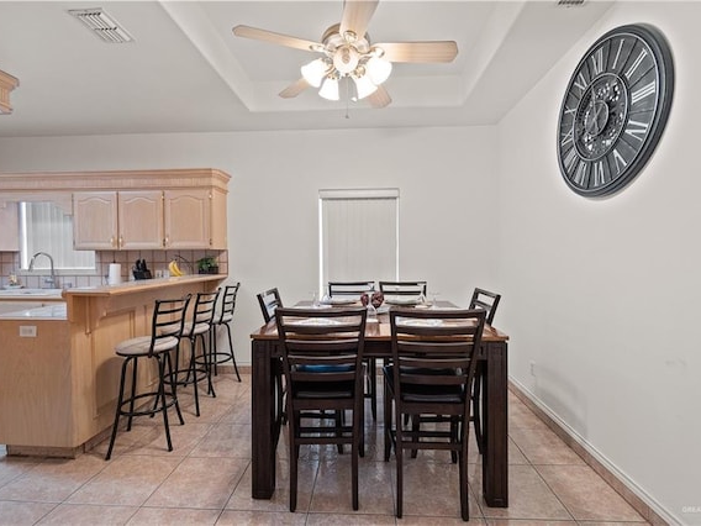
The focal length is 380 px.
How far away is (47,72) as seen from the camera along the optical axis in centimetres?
291

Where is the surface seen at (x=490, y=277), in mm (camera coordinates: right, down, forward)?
(1532, 154, 4138)

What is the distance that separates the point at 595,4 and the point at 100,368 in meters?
3.86

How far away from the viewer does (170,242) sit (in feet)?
13.1

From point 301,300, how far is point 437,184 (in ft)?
6.46

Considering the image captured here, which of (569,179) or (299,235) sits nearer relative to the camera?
(569,179)

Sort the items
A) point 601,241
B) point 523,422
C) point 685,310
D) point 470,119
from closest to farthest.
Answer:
point 685,310 < point 601,241 < point 523,422 < point 470,119

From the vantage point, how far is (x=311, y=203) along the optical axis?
13.9ft

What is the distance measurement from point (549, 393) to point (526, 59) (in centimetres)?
246

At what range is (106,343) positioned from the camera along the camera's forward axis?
9.16ft

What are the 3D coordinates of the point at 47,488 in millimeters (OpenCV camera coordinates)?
(-1737, 1292, 2225)

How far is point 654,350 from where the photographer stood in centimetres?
183

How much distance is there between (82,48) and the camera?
259 cm

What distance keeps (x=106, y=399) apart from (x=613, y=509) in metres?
3.23

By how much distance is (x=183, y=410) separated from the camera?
3.28m

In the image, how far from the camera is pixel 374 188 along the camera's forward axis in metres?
4.17

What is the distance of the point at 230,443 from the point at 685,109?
3.18 m

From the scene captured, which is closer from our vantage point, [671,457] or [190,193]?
[671,457]

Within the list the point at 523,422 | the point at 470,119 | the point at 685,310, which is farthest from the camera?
the point at 470,119

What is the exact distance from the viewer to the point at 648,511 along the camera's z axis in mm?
1848

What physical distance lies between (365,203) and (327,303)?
1624mm

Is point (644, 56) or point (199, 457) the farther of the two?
point (199, 457)

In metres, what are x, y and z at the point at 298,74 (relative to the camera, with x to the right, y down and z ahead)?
(-0.48, -1.74, 3.54)
